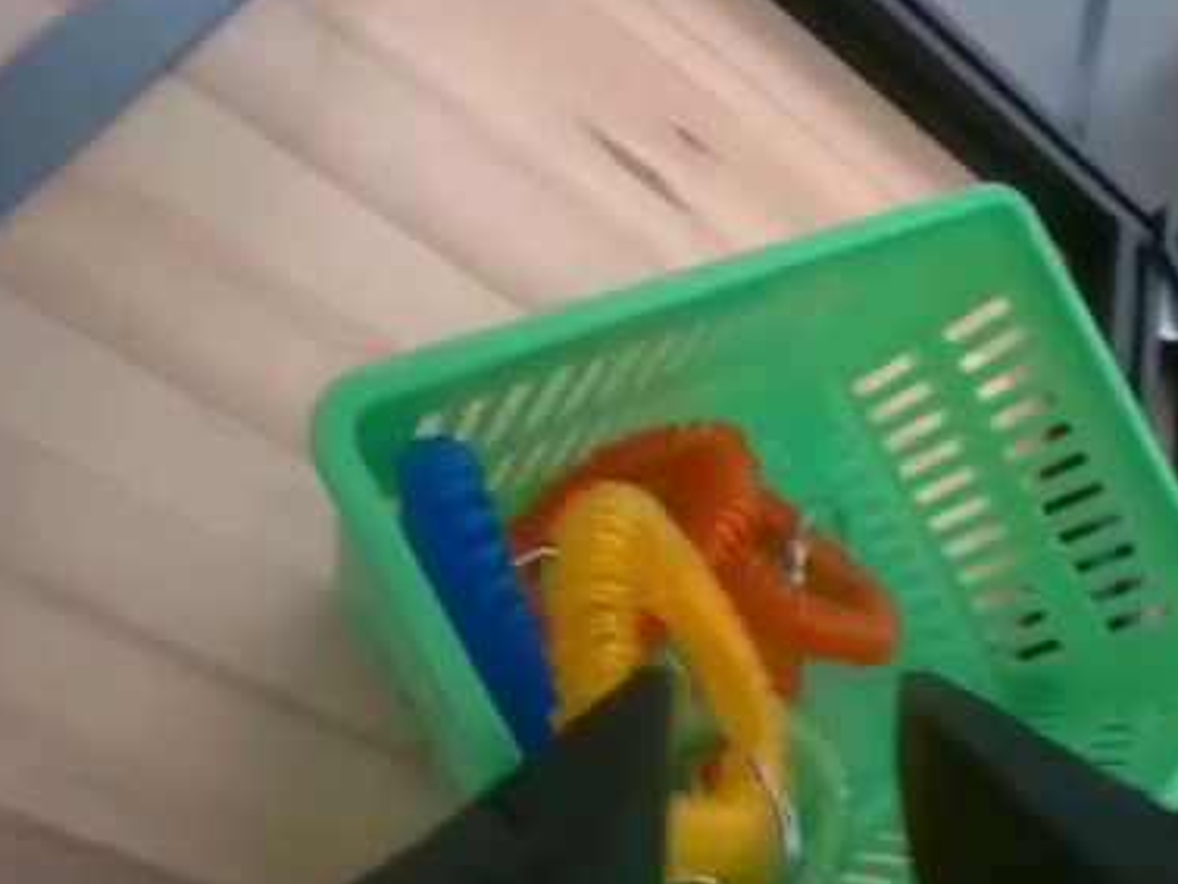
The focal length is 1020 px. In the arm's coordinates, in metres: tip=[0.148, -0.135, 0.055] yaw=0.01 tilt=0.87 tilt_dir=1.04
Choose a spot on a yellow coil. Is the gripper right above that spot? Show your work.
Yellow coil: at (629, 573)
Where the gripper would land: (522, 779)
Error right in the image ~ -0.008 m (measured parallel to the ground, though from here the point appears right of the landing spot)
Error up in the image ~ 0.021 m
Image right, in the arm's axes = (cos(yaw), sin(yaw)) = (cos(0.01), sin(0.01)) = (1.000, 0.010)
Image up, in the arm's axes = (-sin(yaw), cos(yaw)) = (-0.010, 1.000)
Move = error right * image right + error up * image up = -0.008 * (1.000, 0.010) + 0.021 * (-0.010, 1.000) = (-0.008, 0.021) m
Target = tip + move = (0.148, -0.135) + (-0.008, 0.021) = (0.140, -0.114) m
Distance to move = sqrt((-0.008)**2 + 0.021**2) = 0.022 m
Lined up (within 0.02 m)? 0.022 >= 0.02, so no
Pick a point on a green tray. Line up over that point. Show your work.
Green tray: at (892, 342)
Where the gripper would land: (522, 779)
Error right in the image ~ 0.068 m
Error up in the image ~ 0.094 m
Image right, in the arm's axes = (cos(yaw), sin(yaw)) = (cos(0.01), sin(0.01)) = (1.000, 0.010)
Image up, in the arm's axes = (-sin(yaw), cos(yaw)) = (-0.010, 1.000)
Move = error right * image right + error up * image up = 0.068 * (1.000, 0.010) + 0.094 * (-0.010, 1.000) = (0.067, 0.095) m
Target = tip + move = (0.148, -0.135) + (0.067, 0.095) = (0.215, -0.040) m
Distance to move = sqrt(0.067**2 + 0.095**2) = 0.116 m
Lined up before the move (within 0.02 m)? 0.116 >= 0.02, so no
